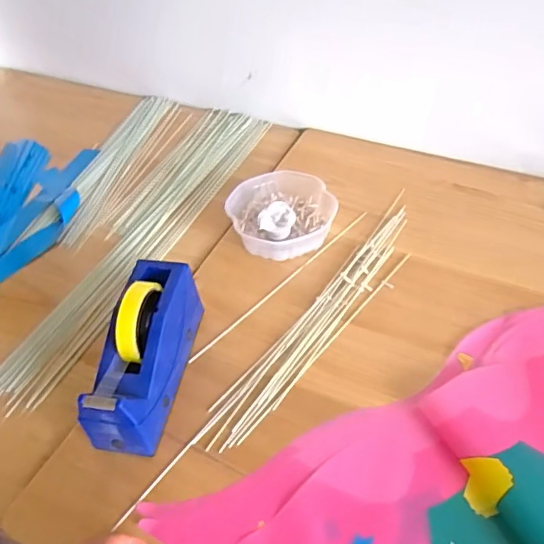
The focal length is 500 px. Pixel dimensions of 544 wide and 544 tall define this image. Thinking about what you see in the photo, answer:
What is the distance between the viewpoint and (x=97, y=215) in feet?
2.691

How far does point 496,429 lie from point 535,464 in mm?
48

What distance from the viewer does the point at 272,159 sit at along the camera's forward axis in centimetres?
91.1

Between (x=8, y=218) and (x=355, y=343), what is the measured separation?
59.6cm

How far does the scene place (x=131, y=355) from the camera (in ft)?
1.702

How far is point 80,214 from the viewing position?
2.696 feet

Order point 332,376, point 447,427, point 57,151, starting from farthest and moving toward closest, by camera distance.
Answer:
point 57,151 → point 332,376 → point 447,427

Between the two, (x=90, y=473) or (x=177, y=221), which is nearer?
(x=90, y=473)

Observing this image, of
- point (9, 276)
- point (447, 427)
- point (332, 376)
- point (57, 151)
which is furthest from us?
point (57, 151)

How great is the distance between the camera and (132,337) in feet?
1.708

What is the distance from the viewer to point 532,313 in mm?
621

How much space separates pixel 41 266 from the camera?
76.0cm

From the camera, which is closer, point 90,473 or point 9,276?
point 90,473

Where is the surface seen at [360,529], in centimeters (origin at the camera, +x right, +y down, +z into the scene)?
(8.5, 24.6, 47.1)

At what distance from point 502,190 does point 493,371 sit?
363 mm

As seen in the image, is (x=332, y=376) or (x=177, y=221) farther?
(x=177, y=221)

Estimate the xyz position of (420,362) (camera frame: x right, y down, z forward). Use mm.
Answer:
(180, 109, 601)

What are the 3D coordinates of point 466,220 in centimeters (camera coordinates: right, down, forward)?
(29.5, -7.8, 75.4)

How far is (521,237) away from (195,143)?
59.7cm

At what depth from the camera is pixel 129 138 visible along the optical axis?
0.975 metres

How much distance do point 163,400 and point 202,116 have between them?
2.150 ft

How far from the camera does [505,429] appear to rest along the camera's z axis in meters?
0.514

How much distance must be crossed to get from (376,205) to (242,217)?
0.697 feet
